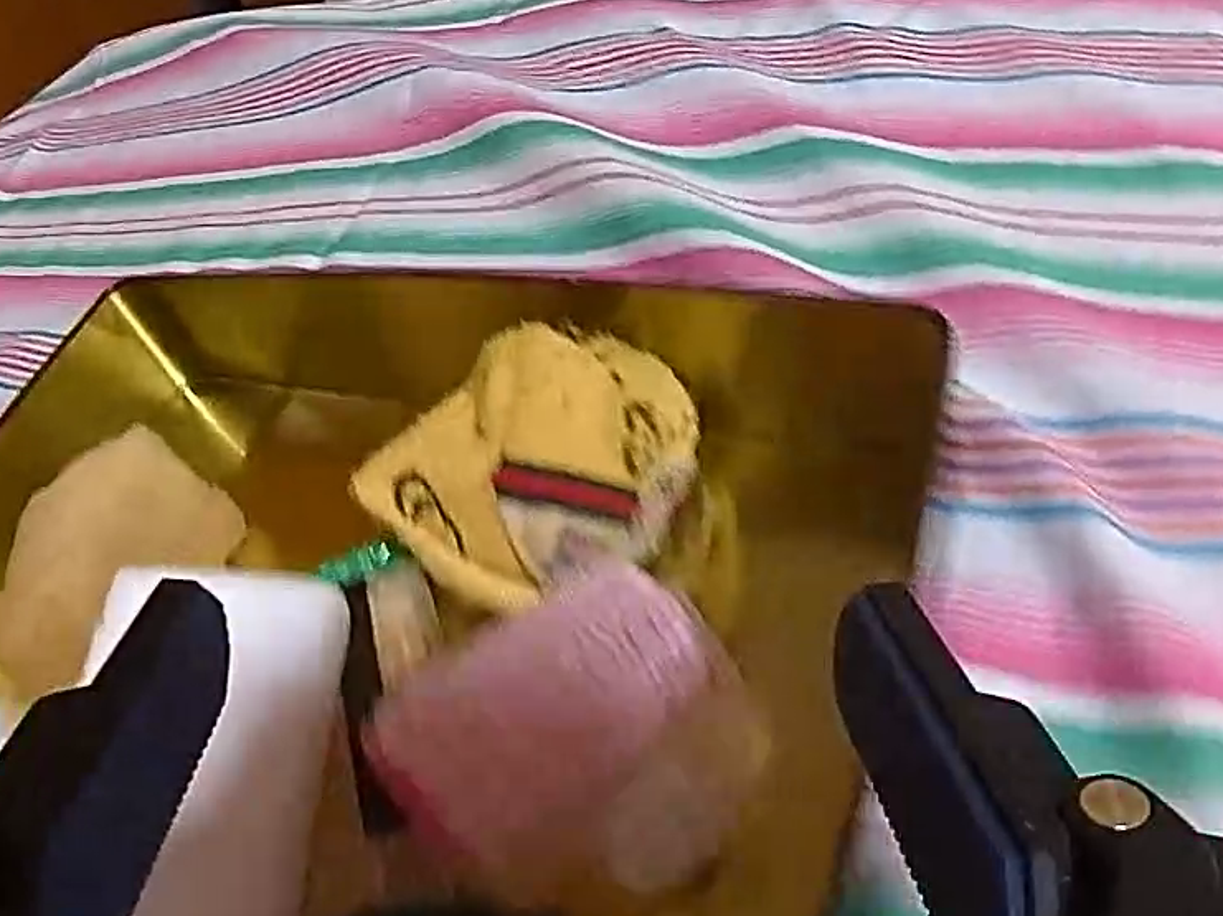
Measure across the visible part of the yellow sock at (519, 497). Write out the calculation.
Physical span ≈ 7.1 cm
Opposite edges: (433, 579), (664, 362)
Span in the image = sqrt((664 - 433)^2 + (579 - 362)^2) = 317 px
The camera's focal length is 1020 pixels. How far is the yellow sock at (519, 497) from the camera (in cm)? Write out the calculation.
Distance from the camera = focal length * physical span / span in the image = 1020 * 7.1 / 317 = 22.8 cm
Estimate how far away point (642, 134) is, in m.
0.353
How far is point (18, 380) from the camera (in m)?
0.408
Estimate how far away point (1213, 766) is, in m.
0.146
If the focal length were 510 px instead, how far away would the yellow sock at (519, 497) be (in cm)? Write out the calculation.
Distance from the camera = focal length * physical span / span in the image = 510 * 7.1 / 317 = 11.4 cm
